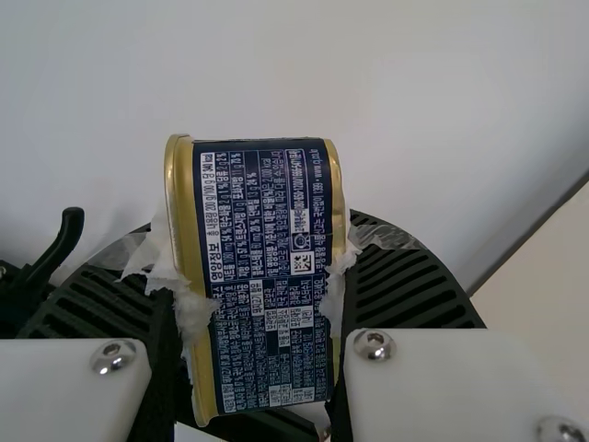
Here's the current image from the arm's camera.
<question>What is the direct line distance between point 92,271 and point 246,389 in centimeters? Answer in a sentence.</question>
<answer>The distance is about 5.6 centimetres.</answer>
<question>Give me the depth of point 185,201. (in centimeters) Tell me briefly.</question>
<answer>Maybe 9.4 centimetres.</answer>
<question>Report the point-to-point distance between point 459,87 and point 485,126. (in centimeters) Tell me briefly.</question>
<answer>5.4 centimetres or so.</answer>
